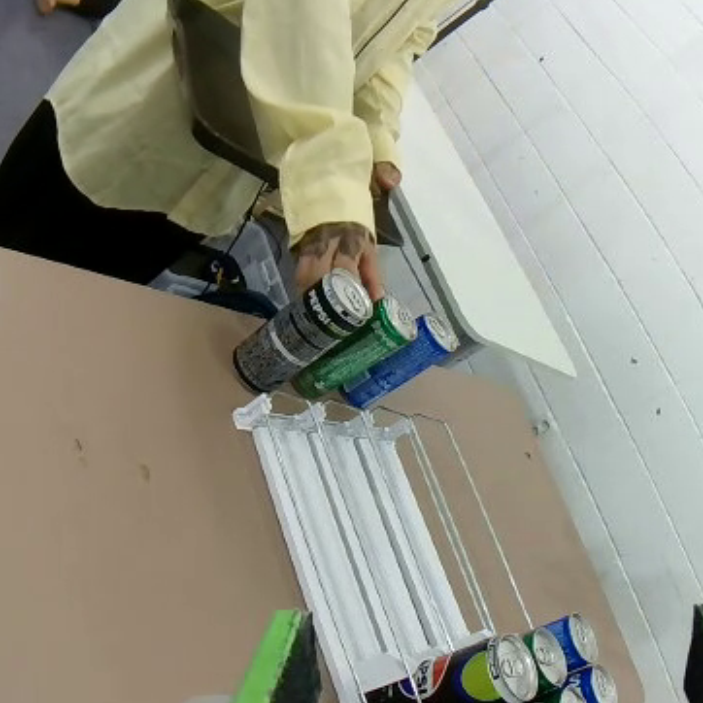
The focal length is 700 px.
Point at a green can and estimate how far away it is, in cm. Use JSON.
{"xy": [389, 329], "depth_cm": 67.2}
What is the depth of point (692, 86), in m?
2.068
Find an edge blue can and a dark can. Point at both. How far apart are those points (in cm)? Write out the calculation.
Edge blue can: at (569, 630), depth: about 60.7 cm
Dark can: at (333, 309), depth: about 60.0 cm
Gap in the image plane: about 35.8 cm
Depth gap = 60.7 - 60.0 = 0.7 cm
Straight-line distance = sqrt(gap in the image plane^2 + depth gap^2) = sqrt(35.8^2 + 0.7^2) = 35.8 cm
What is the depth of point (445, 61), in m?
2.681
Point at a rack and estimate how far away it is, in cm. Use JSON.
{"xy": [350, 474], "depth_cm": 70.8}
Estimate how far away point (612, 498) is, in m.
2.004
